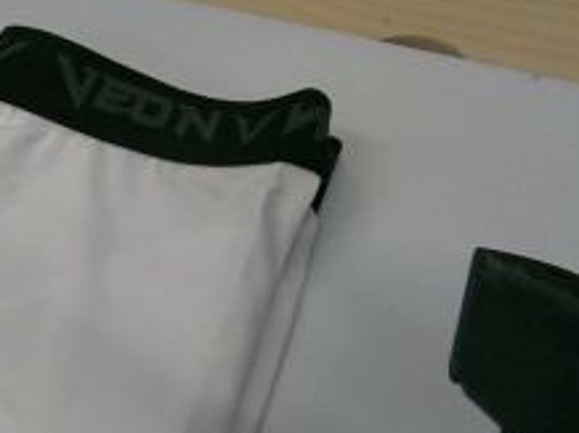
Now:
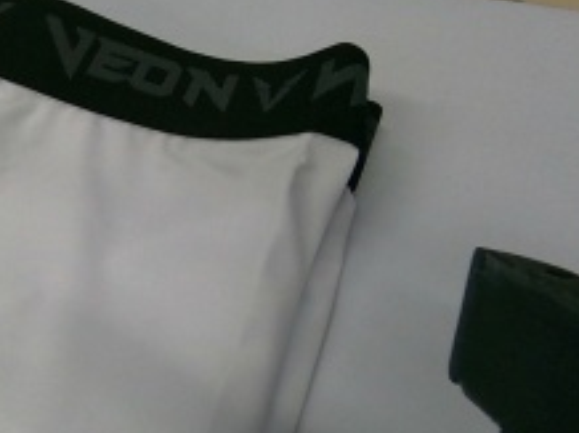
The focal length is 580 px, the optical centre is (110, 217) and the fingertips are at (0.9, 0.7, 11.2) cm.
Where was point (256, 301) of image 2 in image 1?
[233, 303]
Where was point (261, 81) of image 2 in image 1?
[241, 117]
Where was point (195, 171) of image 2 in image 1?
[183, 192]
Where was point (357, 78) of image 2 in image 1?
[320, 118]
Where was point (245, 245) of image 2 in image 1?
[225, 255]
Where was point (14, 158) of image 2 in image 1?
[27, 176]
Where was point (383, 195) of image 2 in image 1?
[342, 216]
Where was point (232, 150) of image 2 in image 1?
[215, 174]
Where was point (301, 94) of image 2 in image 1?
[274, 129]
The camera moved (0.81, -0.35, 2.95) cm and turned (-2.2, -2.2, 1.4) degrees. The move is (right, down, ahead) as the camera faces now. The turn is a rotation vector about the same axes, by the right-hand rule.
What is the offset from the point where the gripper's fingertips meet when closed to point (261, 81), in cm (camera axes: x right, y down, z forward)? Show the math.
Same point in image 1: (241, 117)
Lens distortion: small
Without the rotation = (241, 117) rotated by (2.2, 2.2, -1.4) degrees = (263, 89)
Parallax in y = 89 − 81 = 8 px, too small to triangulate
Depth ≈ 18.3 cm
Right of the camera = (x − centre x) × depth / focal length = (261 − 110) × 18.3 / 580 = 4.8 cm
Down from the camera = (y − centre y) × depth / focal length = (81 − 217) × 18.3 / 580 = -4.3 cm
Offset = (right, down, depth) − fingertips = (4.8, -4.3, 18.3) − (0.9, 0.7, 11.2) = (3.9, -5.0, 7.1) cm
Between the fingers? no
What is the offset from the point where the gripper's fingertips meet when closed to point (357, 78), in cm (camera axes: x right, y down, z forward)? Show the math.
Same point in image 1: (320, 118)
Lens distortion: small
Without the rotation = (320, 118) rotated by (2.2, 2.2, -1.4) degrees = (344, 88)
Parallax in x = 344 − 357 = -13 px
Pixels from centre = 344 − 110 = 234 px
Depth = (focal length × move right − pixels from centre × move ahead) / parallax = (580 × 0.81 − 234 × 2.95) / (-13) = (469.8 − 690.3) / (-13) = -220.5 / (-13) = 17.0 cm
Right of the camera = (x − centre x) × depth / focal length = (357 − 110) × 17.0 / 580 = 7.2 cm
Down from the camera = (y − centre y) × depth / focal length = (78 − 217) × 17.0 / 580 = -4.1 cm
Offset = (right, down, depth) − fingertips = (7.2, -4.1, 17.0) − (0.9, 0.7, 11.2) = (6.3, -4.8, 5.8) cm
Between the fingers? no
